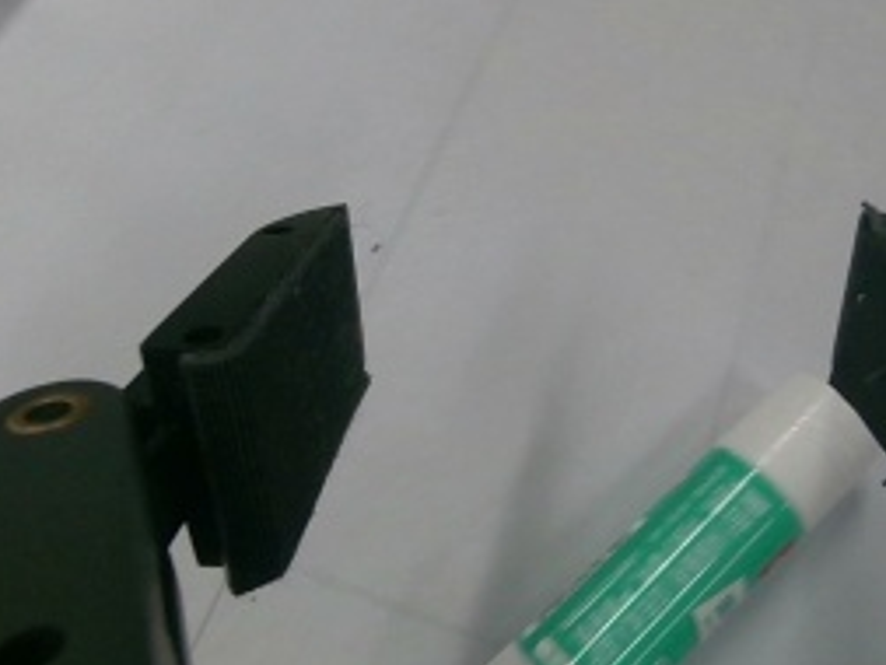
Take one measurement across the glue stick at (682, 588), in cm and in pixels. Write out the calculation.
True span ~ 2.3 cm
Edge pixels: (629, 536), (719, 625)
Span in pixels = sqrt((719 - 629)**2 + (625 - 536)**2) = 127 px
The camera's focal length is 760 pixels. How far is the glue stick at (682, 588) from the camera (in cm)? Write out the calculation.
Depth = focal length * true span / span in pixels = 760 * 2.3 / 127 = 13.8 cm
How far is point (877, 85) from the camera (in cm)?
22.0
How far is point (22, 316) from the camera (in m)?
0.19
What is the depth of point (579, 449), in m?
0.18
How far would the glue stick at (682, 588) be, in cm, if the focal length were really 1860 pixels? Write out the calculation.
Depth = focal length * true span / span in pixels = 1860 * 2.3 / 127 = 33.7 cm
